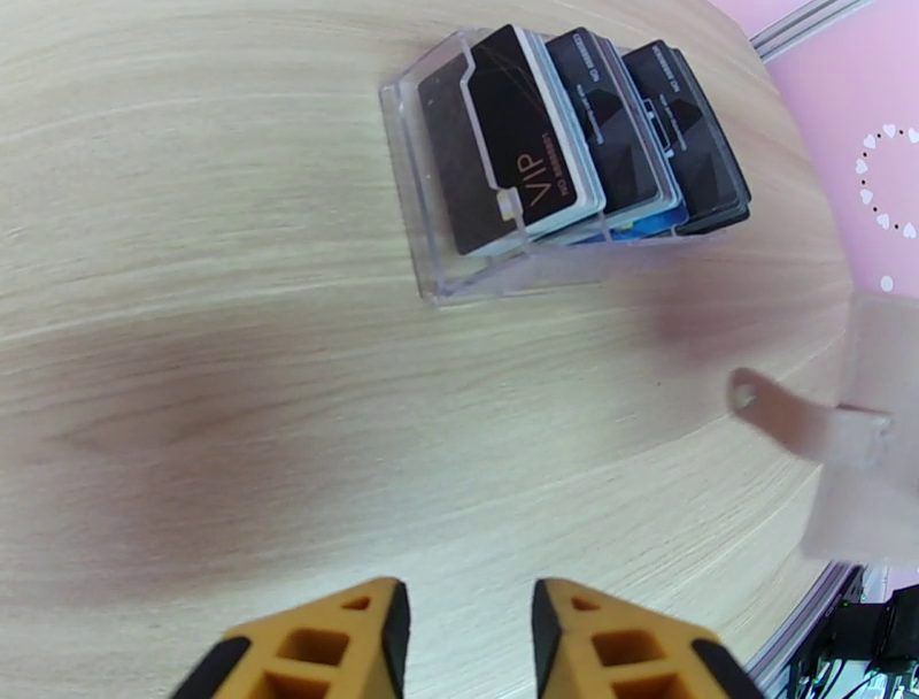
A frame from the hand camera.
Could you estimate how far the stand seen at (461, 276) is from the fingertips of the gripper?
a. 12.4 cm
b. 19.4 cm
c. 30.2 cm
a. 12.4 cm
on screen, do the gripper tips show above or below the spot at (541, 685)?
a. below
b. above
b. above
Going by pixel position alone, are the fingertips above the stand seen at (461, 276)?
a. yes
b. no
b. no
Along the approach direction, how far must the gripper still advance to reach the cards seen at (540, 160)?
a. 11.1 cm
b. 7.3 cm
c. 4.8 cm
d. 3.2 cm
a. 11.1 cm
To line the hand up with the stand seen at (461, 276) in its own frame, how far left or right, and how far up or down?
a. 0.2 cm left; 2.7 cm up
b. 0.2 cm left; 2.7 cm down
a. 0.2 cm left; 2.7 cm up
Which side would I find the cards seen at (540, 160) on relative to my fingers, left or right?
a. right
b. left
a. right
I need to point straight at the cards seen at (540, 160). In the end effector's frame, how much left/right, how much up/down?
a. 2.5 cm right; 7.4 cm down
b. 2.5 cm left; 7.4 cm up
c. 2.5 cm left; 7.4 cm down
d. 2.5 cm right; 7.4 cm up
d. 2.5 cm right; 7.4 cm up
